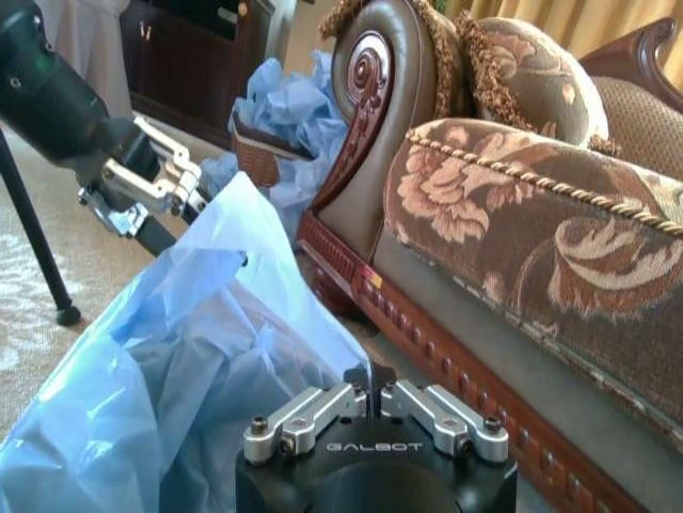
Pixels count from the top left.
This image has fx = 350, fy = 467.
farther from camera (the point at (642,462) vs the point at (358,265)) ... the point at (358,265)
farther from camera (the point at (307,136) vs the point at (499,172)) ... the point at (307,136)
farther from camera (the point at (509,278) vs the point at (375,59)) ... the point at (375,59)
